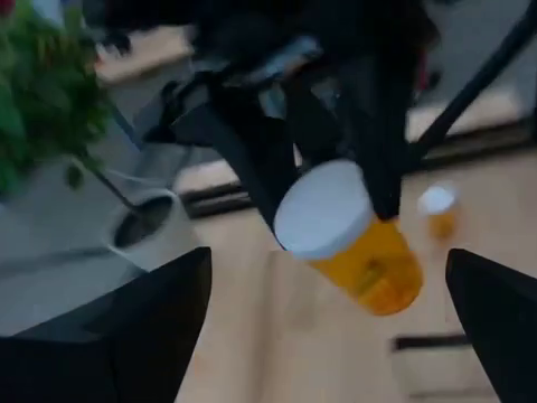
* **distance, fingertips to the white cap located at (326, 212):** 1.6 in
